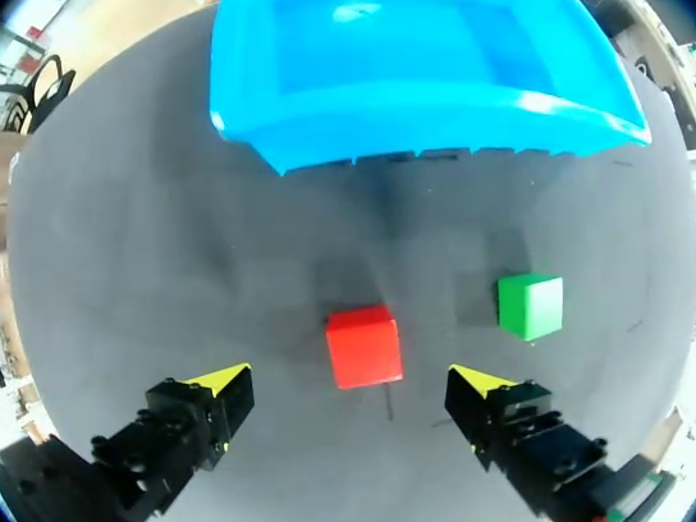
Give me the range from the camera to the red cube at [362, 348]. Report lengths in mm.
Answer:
112 mm
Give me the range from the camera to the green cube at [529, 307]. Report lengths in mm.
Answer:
111 mm
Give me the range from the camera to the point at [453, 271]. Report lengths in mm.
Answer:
138 mm
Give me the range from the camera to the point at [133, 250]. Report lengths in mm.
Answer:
136 mm
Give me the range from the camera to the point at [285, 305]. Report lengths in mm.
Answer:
138 mm
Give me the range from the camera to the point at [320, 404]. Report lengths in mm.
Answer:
141 mm
